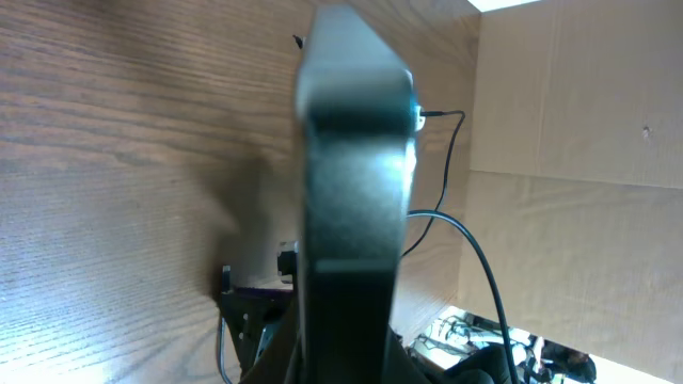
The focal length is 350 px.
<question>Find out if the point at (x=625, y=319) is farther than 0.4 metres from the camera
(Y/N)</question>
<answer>Y</answer>
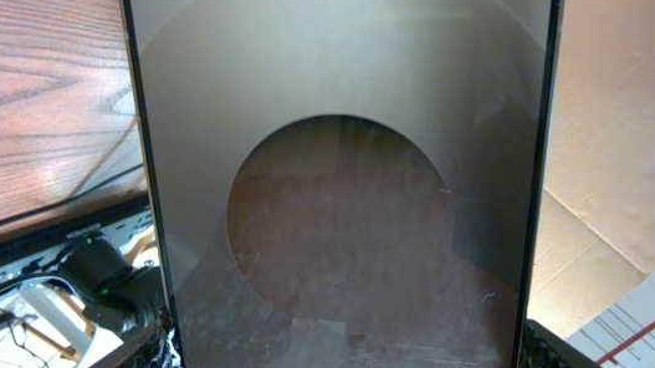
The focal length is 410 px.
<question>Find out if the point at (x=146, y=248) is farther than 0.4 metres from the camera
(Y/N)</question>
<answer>Y</answer>
